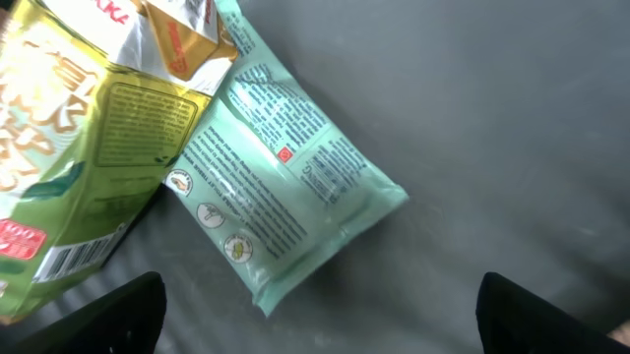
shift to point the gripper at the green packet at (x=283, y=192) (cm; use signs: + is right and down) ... (-1.3, -0.8)
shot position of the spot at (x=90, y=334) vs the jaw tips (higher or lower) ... lower
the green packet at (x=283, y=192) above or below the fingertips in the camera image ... above
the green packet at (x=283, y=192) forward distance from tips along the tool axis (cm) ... 4.6
